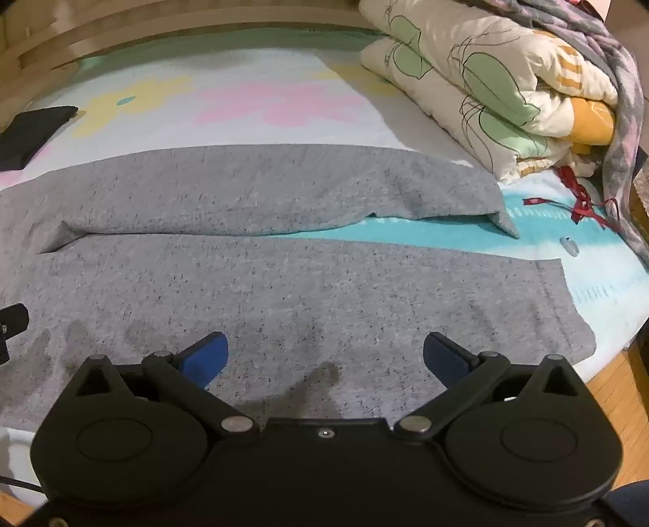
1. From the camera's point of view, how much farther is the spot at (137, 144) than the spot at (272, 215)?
6.9 centimetres
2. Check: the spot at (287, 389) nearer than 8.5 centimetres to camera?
no
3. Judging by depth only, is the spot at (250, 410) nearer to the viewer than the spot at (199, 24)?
yes
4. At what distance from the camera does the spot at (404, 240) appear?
28.1 centimetres
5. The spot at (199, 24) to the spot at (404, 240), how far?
114.2 centimetres
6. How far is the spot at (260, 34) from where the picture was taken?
78.7 centimetres
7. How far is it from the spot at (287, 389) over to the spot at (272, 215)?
16.0 centimetres
